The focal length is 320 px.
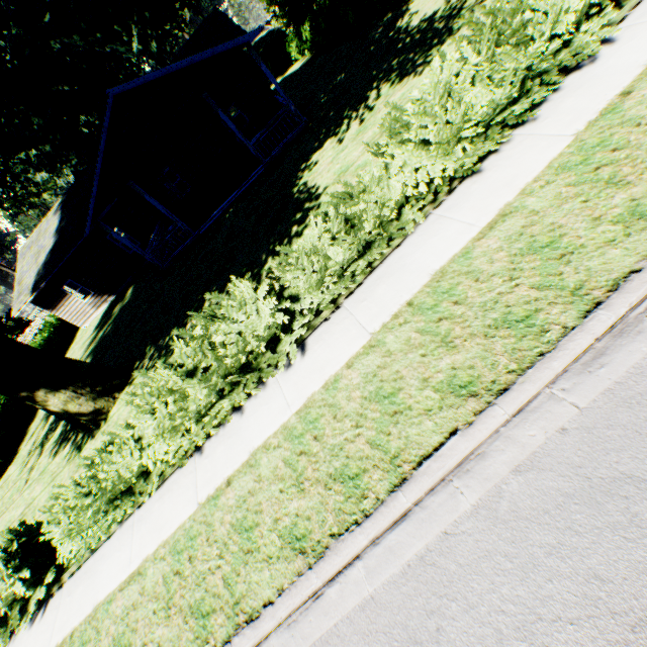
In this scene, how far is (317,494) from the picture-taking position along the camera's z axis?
4047 mm

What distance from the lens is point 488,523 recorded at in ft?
9.62

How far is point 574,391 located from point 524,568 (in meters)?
1.60

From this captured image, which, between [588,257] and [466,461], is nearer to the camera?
[466,461]

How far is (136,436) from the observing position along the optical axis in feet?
21.0

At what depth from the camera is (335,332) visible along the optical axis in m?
5.54

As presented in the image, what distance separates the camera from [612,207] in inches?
144

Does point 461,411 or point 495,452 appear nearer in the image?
point 495,452

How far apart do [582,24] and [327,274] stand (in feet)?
19.8

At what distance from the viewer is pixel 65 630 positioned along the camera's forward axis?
578 cm

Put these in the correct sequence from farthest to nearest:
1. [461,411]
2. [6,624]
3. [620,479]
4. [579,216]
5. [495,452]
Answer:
[6,624]
[579,216]
[461,411]
[495,452]
[620,479]

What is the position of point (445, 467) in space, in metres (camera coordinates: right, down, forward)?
(1.25, 1.48, 3.31)

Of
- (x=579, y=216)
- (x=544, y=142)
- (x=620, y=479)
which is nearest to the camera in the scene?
(x=620, y=479)

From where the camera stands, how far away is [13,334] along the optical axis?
51188 mm

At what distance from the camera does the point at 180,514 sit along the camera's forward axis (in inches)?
217

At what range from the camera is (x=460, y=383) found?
367 cm

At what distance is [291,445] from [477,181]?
16.9 feet

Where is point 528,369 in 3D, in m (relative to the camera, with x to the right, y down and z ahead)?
(2.09, 0.47, 3.30)

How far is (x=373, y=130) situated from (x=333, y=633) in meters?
10.8

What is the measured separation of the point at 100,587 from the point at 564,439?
775 centimetres

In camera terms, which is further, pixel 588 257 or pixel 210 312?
pixel 210 312

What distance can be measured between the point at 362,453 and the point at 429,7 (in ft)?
55.2

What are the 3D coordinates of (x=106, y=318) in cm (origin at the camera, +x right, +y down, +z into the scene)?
(-1344, -28, 2005)
